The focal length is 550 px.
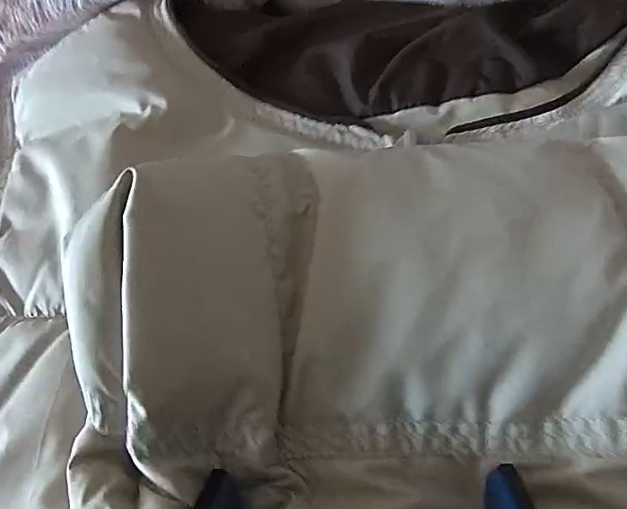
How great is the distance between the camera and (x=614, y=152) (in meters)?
0.137

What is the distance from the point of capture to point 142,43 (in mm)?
196

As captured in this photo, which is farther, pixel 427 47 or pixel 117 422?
pixel 427 47

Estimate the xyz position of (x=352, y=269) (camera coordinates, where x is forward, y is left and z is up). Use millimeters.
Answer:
(122, -8, -3)

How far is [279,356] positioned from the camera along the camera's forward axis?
11.6cm

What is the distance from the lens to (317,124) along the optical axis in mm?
182

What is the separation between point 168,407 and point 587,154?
0.400ft

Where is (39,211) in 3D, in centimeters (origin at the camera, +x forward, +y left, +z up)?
(17.4, 9.3, 1.7)

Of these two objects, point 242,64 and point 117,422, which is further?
point 242,64

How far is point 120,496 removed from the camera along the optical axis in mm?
102

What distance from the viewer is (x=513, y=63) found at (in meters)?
0.178

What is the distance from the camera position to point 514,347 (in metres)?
0.109

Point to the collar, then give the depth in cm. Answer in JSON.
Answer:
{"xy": [283, 119], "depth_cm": 18.4}

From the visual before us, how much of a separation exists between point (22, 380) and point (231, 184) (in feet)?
0.278

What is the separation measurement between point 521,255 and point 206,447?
0.078 metres

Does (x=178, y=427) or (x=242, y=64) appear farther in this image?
(x=242, y=64)

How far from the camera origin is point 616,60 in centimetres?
17.0

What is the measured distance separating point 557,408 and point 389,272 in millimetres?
47
